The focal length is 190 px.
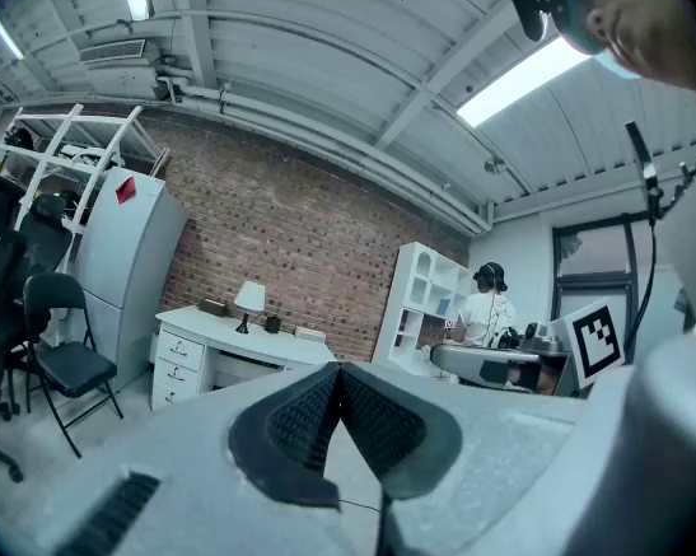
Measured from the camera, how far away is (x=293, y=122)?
1.422m

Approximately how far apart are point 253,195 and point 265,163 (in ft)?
1.202

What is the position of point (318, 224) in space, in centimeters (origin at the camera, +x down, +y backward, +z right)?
(-52.5, -181.4, -28.5)

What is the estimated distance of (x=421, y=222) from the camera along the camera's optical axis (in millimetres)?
2331

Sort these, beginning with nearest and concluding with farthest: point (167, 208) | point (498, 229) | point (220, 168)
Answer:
point (167, 208) < point (220, 168) < point (498, 229)

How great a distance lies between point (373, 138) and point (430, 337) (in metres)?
2.465

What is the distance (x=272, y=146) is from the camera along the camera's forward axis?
1633 millimetres

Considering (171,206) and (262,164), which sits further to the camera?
(262,164)

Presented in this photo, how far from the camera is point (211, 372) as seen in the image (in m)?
1.197

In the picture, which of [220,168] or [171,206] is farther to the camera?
[220,168]

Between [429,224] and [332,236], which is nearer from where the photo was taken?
[332,236]

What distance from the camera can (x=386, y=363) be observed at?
68.16 inches

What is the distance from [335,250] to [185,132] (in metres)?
2.033

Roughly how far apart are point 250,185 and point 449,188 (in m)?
2.416

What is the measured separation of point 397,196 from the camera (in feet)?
7.209

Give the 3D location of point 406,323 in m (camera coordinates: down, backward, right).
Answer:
(0.482, -1.953, 0.615)

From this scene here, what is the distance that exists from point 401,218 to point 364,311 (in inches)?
46.56

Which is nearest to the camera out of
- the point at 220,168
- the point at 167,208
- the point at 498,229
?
the point at 167,208

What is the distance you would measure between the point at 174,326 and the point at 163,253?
2.139ft

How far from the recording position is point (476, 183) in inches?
80.51

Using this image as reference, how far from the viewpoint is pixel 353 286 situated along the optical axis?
1944 millimetres

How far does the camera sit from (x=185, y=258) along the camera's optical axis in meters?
1.345

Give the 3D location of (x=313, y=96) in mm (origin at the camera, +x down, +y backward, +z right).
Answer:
(-1757, -1395, -310)
